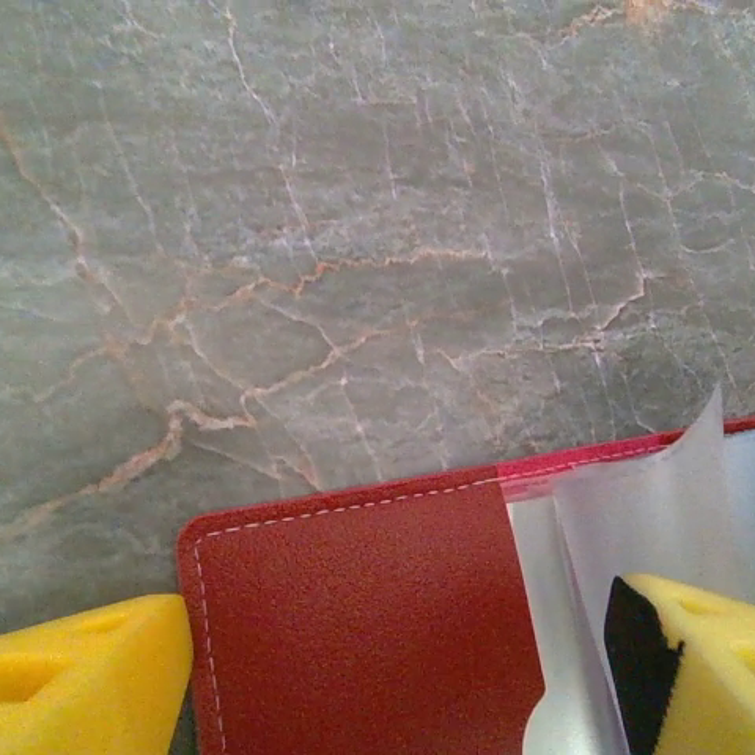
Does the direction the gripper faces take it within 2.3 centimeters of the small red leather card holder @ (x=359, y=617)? yes
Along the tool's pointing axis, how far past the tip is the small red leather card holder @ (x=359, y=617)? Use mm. 8
